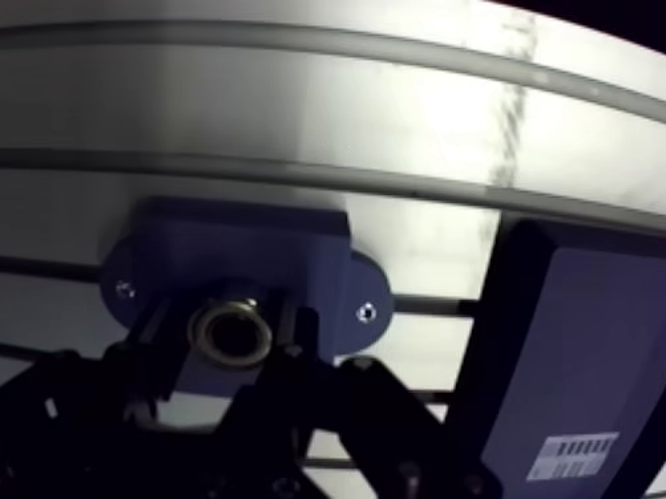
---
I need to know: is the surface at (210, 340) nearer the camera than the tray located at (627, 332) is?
yes
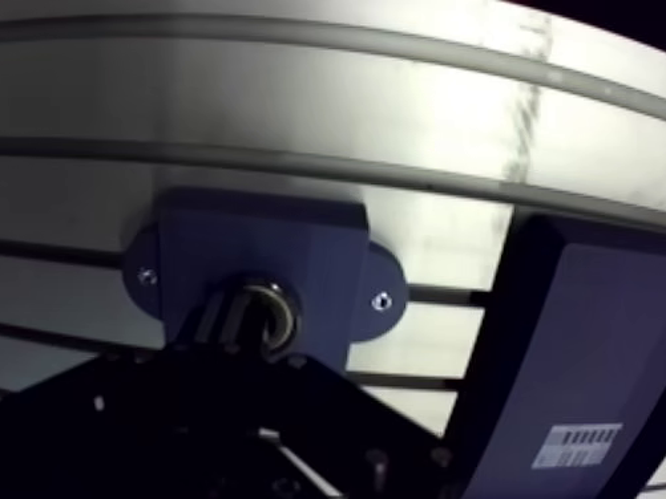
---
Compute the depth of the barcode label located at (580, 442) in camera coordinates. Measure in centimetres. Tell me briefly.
Its depth is about 25 cm.
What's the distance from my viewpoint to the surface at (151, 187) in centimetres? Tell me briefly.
Close to 19 cm.
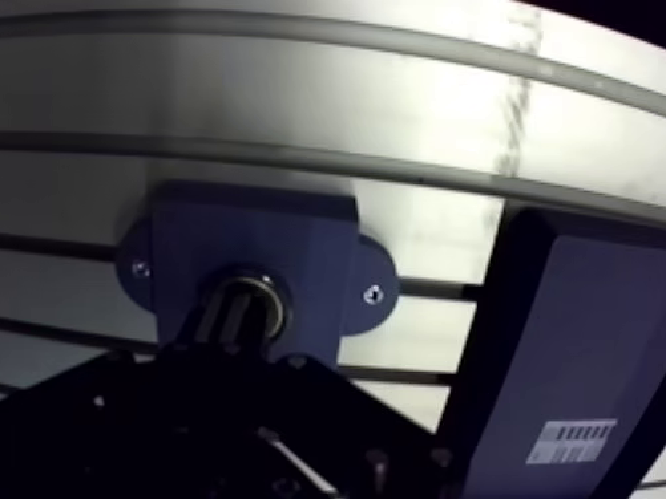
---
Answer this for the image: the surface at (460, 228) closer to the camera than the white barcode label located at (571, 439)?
yes
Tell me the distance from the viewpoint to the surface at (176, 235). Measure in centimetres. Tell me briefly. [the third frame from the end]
The camera is 17 cm from the surface at (176, 235).
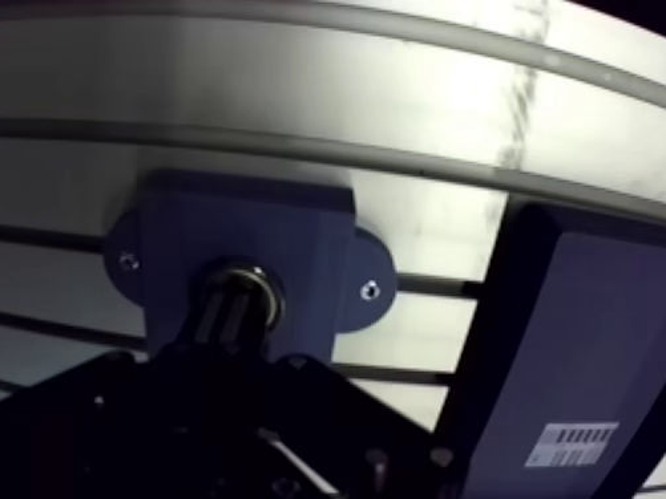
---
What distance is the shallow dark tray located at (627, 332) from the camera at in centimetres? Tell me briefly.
Its depth is about 21 cm.
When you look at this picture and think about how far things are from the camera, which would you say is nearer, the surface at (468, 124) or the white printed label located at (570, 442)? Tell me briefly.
The closer one is the surface at (468, 124).
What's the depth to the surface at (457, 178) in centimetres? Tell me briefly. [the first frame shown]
Depth: 19 cm.
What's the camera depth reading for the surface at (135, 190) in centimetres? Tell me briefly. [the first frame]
It's 19 cm away.
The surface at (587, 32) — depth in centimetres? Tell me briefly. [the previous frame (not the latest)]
The camera is 17 cm from the surface at (587, 32).
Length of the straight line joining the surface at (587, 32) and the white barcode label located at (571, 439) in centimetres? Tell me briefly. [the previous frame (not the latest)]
Somewhere around 22 cm.
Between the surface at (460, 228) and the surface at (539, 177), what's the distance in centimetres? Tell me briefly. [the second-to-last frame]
I get 4 cm.
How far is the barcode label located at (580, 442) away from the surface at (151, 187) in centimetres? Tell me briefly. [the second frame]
26 cm or so.
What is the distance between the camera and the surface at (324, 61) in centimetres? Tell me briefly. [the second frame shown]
The camera is 17 cm from the surface at (324, 61).
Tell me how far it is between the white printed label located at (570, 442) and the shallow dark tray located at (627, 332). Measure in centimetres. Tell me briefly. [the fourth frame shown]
Estimated: 8 cm.
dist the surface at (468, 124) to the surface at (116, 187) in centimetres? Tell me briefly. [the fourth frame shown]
Roughly 14 cm.
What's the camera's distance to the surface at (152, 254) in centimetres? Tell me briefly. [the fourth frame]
Roughly 17 cm from the viewpoint.
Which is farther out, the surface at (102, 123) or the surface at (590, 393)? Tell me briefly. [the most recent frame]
The surface at (590, 393) is deeper.
